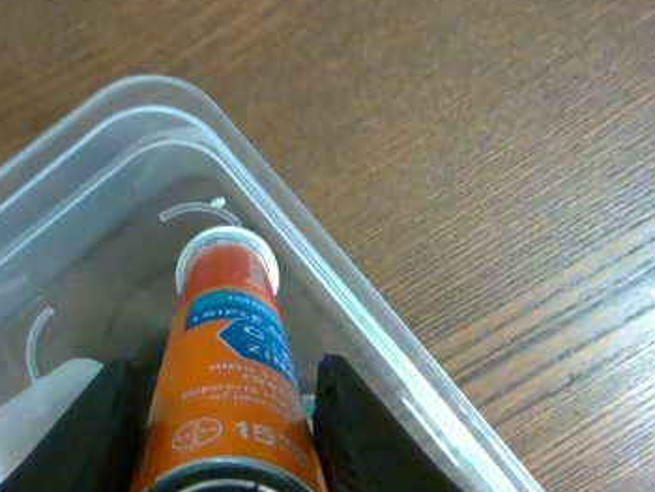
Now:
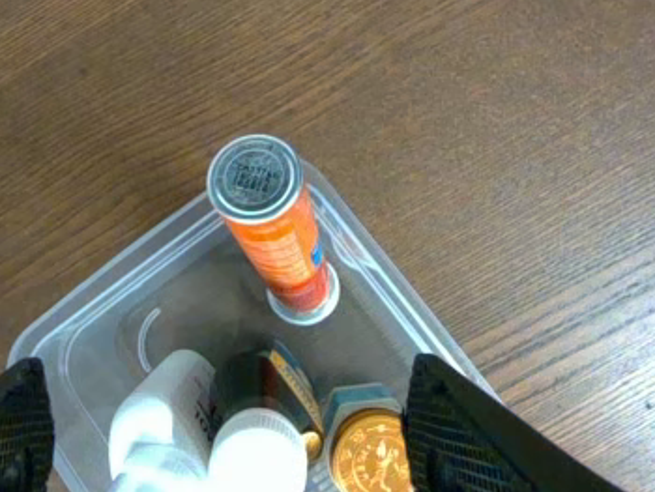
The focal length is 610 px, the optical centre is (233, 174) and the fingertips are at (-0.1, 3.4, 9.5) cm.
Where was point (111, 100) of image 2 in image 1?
out of view
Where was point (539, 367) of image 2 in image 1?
[549, 362]
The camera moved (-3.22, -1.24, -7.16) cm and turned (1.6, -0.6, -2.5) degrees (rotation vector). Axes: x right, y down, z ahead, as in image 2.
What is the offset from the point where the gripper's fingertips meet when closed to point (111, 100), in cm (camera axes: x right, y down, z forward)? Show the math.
Match in image 1: out of view, so can't triangulate
Depth by eye ≈ 32.0 cm
Right of the camera = (x - centre x) × depth / focal length = (111 - 233) × 32.0 / 610 = -6.4 cm
Down from the camera = (y - centre y) × depth / focal length = (100 - 174) × 32.0 / 610 = -3.9 cm
From the fingertips = (right, down, depth) - fingertips = (-6.4, -3.9, 32.0) - (-0.1, 3.4, 9.5) = (-6.3, -7.3, 22.5) cm
Is that point where the fingertips would close? no
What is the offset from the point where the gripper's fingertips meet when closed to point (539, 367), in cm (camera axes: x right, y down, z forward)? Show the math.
Match in image 1: (549, 362)
Lens distortion: small
Corrected for the turn = (549, 362) rotated by (-1.6, 0.6, 2.5) degrees = (551, 396)
Shift in y = 396 - 367 = 29 px
Pixels from centre = 396 - 174 = 222 px
Depth = (focal length × move down - pixels from centre × move ahead) / shift = (610 × (-1.24) - 222 × (-7.16)) / 29 = (-756.4 - (-1589.52)) / 29 = 833.12 / 29 = 28.7 cm
Right of the camera ≈ 14.5 cm
Down from the camera ≈ 9.2 cm
From the fingertips = (right, down, depth) - fingertips = (14.5, 9.2, 28.7) - (-0.1, 3.4, 9.5) = (14.6, 5.8, 19.2) cm
Is that point where the fingertips would close? no
